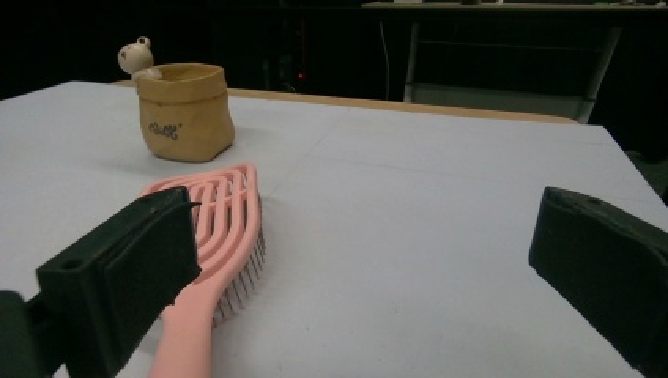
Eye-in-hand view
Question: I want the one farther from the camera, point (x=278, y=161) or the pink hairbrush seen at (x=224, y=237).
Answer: point (x=278, y=161)

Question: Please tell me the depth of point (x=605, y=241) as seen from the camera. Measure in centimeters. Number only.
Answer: 6.8

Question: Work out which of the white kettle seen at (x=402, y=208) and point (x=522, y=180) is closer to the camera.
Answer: white kettle not visible

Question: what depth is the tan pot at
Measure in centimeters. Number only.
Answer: 29.1

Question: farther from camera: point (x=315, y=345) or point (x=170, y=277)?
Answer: point (x=315, y=345)

